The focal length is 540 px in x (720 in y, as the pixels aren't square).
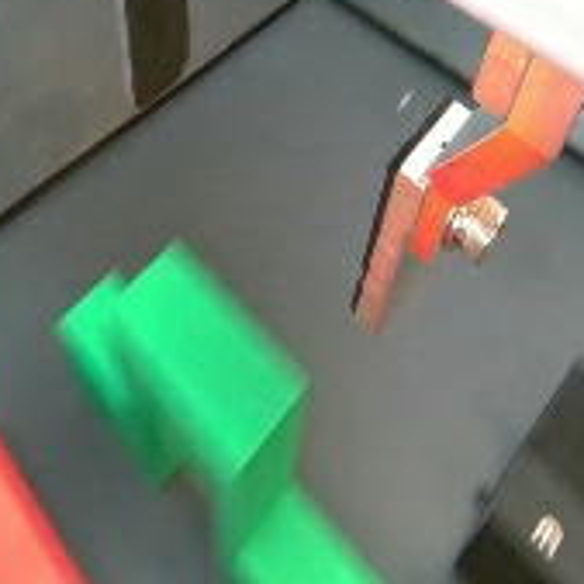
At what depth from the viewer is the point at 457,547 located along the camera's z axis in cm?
25.1

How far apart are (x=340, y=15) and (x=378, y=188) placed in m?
0.15

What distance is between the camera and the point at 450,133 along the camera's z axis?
11.1 centimetres

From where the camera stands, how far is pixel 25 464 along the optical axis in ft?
0.80

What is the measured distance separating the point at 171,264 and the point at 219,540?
81 millimetres

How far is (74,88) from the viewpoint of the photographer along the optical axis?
32.7 cm

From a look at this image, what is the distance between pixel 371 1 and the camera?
0.44 metres

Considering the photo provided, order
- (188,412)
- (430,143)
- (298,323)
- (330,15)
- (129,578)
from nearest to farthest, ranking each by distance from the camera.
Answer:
(430,143) < (188,412) < (129,578) < (298,323) < (330,15)

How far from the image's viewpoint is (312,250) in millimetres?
324

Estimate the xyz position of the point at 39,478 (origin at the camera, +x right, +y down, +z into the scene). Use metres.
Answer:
(-0.118, 0.066, 0.241)

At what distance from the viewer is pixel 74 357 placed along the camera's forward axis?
0.807 ft

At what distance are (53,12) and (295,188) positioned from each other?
17.2 cm

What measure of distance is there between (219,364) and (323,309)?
0.14 meters

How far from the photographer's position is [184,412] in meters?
0.16

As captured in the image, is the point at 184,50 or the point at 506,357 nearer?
the point at 184,50

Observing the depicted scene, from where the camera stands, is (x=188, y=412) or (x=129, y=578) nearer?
(x=188, y=412)

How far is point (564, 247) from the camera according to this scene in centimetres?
34.5

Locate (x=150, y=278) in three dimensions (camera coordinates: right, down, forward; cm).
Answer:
(-4.8, -0.3, 17.8)

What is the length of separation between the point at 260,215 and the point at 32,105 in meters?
0.15

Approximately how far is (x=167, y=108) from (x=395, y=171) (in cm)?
29.1

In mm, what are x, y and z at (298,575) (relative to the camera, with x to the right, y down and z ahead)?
(2, 75, 193)

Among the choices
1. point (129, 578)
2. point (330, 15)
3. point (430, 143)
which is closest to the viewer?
point (430, 143)
